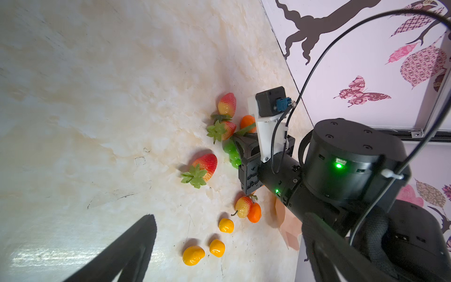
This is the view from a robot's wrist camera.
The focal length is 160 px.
Projected onto the approach axis, the distance from the fingertips to the strawberry at pixel column 221, row 130 comes to 7.5 inches.
Straight-line range from the fingertips to the fruit at pixel column 195, row 253: 8.4 inches.
Seen from the wrist camera, the strawberry at pixel column 221, row 130 is offset from the fingertips by 0.4 inches left.
